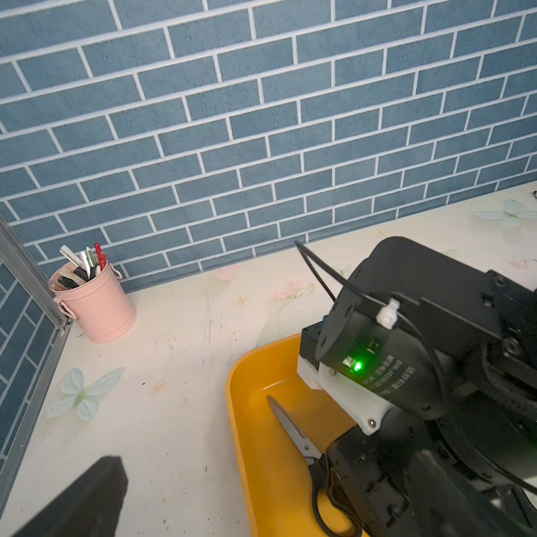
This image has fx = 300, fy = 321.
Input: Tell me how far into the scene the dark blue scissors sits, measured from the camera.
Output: 0.352 metres.
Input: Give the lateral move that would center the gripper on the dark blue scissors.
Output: 0.030 metres right.
